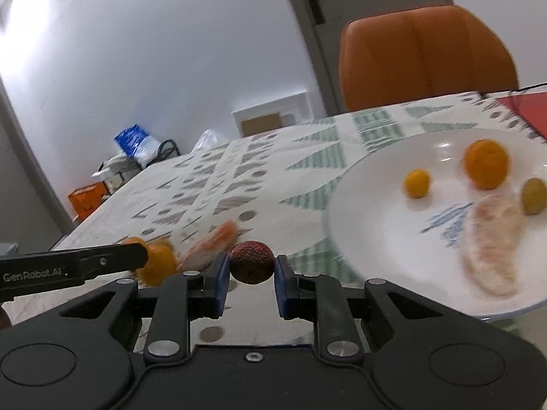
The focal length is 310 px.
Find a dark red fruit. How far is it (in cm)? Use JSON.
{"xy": [252, 262], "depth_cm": 12.6}
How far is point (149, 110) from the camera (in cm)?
192.6
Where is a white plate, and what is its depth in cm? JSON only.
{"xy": [348, 244], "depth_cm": 18.2}
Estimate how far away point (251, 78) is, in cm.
167.6
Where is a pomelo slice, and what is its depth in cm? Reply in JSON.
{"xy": [495, 244], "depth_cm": 14.1}
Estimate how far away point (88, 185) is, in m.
2.359
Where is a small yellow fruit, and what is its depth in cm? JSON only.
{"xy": [417, 183], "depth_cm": 22.5}
